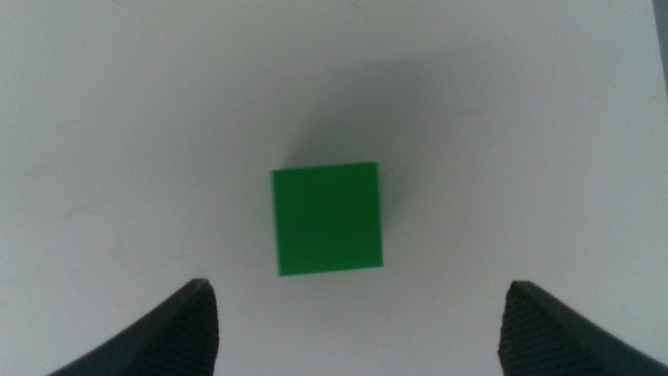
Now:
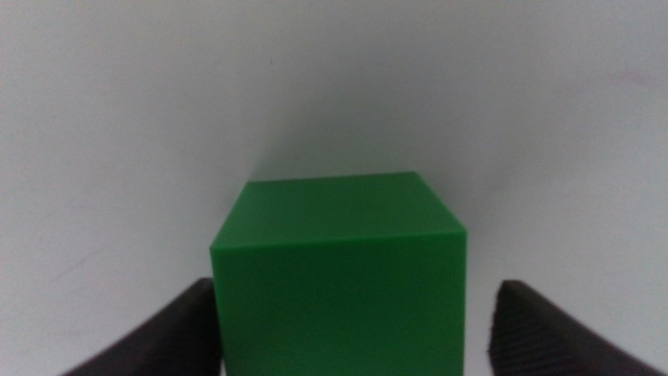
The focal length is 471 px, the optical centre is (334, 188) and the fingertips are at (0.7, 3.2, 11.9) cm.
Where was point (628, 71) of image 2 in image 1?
[471, 108]
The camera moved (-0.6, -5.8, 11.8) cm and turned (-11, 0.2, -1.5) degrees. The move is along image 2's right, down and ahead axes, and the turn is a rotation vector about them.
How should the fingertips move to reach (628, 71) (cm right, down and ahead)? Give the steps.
Same point in image 1: (471, 108)
Lens distortion: small
Corrected for the turn = (471, 108) rotated by (11, -0.2, 1.5) degrees = (480, 15)
Shift in x = 480 - 628 = -148 px
Pixels from centre = 480 - 334 = 146 px
Depth = (focal length * move right - pixels from centre * move ahead) / shift = (471 * (-0.6) - 146 * 11.8) / (-148) = (-282.6 - 1722.8) / (-148) = -2005.4 / (-148) = 13.6 cm
Right of the camera = (x - centre x) * depth / focal length = (628 - 334) * 13.6 / 471 = 8.5 cm
Down from the camera = (y - centre y) * depth / focal length = (71 - 188) * 13.6 / 471 = -3.4 cm
From the fingertips = (right, down, depth) - fingertips = (8.5, -3.4, 13.6) - (0.7, 3.2, 11.9) = (7.8, -6.6, 1.7) cm
Between the fingers? no
